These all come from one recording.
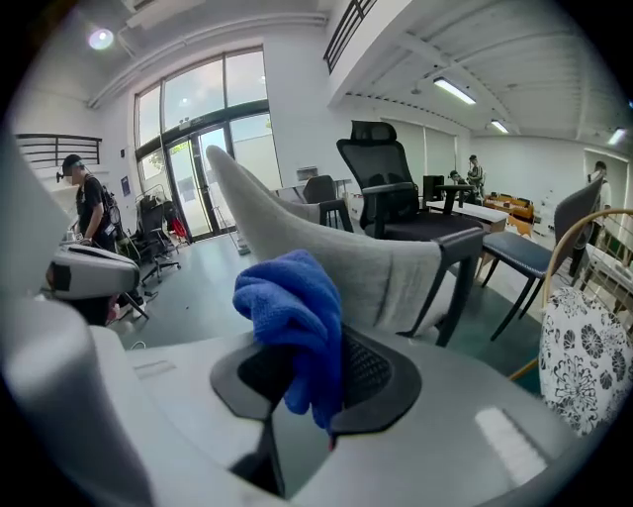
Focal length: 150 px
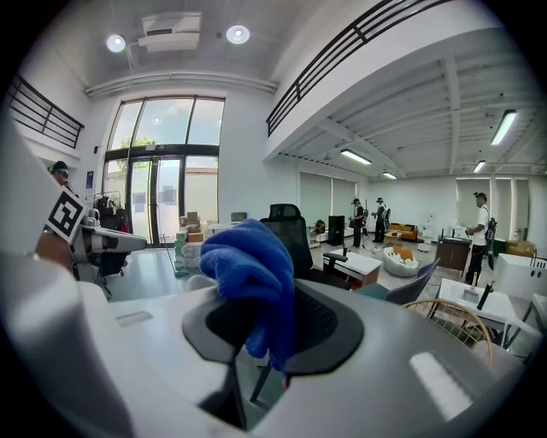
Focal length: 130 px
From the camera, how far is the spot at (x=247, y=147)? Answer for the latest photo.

311.8 cm

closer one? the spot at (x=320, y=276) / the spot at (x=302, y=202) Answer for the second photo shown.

the spot at (x=320, y=276)

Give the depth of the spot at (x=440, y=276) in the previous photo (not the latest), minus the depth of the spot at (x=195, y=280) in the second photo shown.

-31.7 cm

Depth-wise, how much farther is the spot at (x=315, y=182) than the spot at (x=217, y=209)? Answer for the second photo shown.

107.7 cm

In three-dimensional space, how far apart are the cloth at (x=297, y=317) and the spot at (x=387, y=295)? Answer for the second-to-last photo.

9.6 cm

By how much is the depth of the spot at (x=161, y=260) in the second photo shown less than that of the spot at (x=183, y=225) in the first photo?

62.6 cm

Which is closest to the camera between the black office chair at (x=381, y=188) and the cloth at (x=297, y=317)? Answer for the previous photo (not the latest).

the cloth

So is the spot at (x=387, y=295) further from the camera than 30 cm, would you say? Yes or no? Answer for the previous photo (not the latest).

no

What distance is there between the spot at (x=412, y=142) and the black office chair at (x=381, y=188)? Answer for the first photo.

414.1 cm

